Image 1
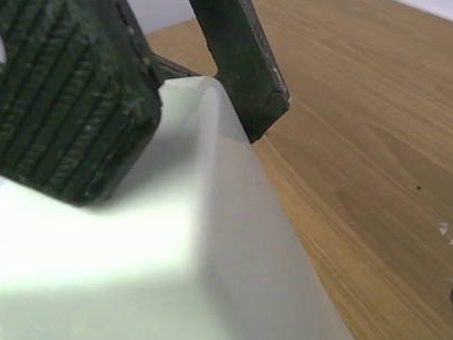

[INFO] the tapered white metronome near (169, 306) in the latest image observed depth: 4.9 cm.
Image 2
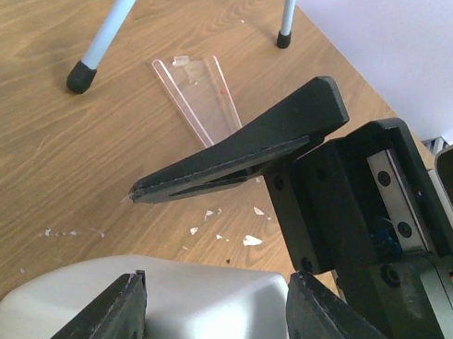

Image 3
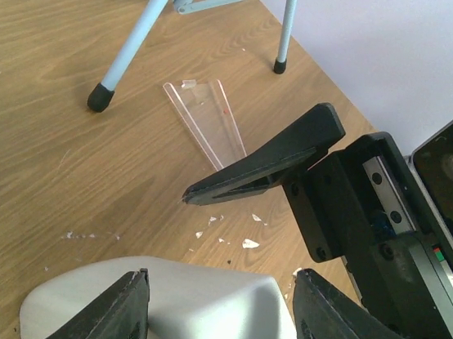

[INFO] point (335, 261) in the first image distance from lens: 27.0 cm.
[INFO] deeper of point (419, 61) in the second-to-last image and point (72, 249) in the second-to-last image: Point (419, 61) in the second-to-last image.
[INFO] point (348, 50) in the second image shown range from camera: 65.1 cm.
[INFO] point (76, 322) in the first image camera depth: 5.1 cm.
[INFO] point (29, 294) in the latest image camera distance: 21.5 cm.
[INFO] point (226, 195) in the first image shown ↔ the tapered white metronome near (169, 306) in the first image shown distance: 1.8 cm.
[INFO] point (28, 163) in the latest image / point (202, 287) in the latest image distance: 22.3 cm.
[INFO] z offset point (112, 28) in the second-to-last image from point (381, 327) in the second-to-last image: 15.5 cm.
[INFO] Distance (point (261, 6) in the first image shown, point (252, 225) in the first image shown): 58.8 cm.
